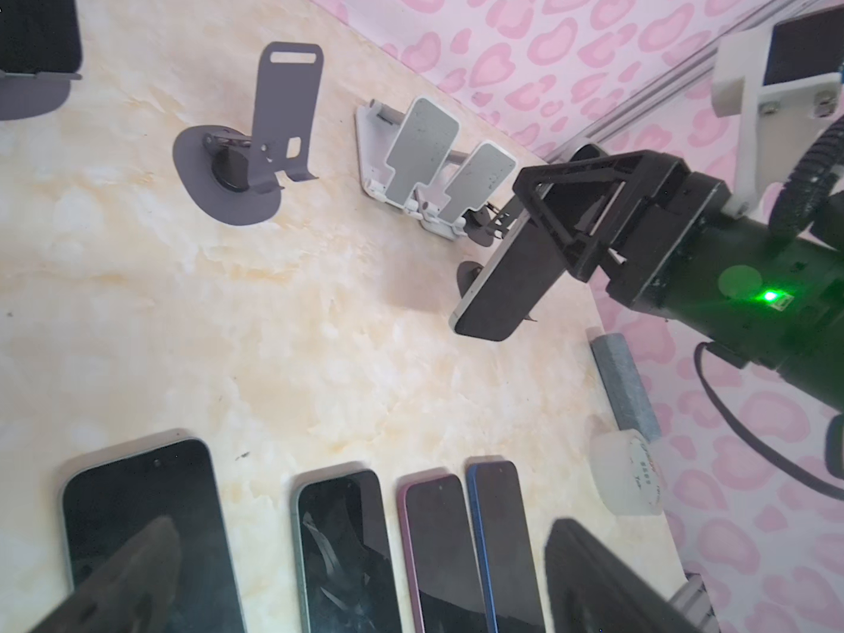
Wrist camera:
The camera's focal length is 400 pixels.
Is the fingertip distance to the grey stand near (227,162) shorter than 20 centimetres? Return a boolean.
false
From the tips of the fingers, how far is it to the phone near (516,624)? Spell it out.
thirty-four centimetres
